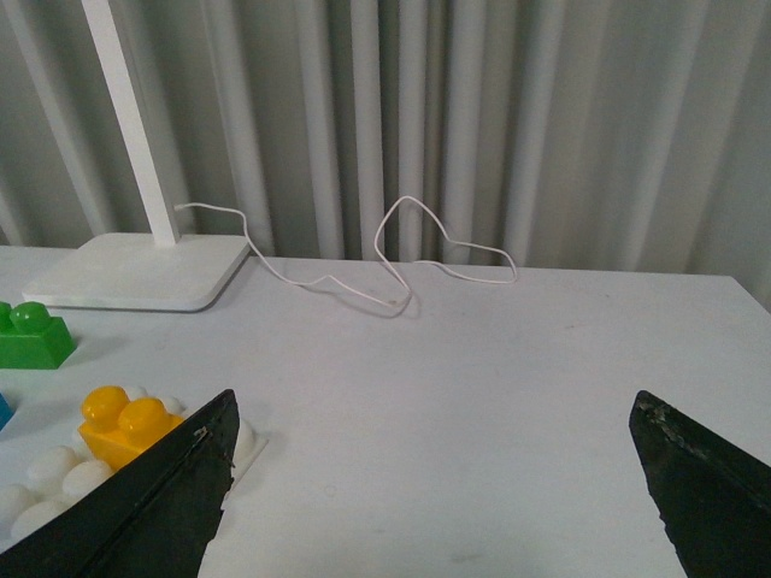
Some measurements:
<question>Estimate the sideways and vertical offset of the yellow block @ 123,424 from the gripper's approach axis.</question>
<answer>16.0 cm left and 13.3 cm down</answer>
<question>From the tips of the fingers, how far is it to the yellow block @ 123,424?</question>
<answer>roughly 24.2 cm</answer>
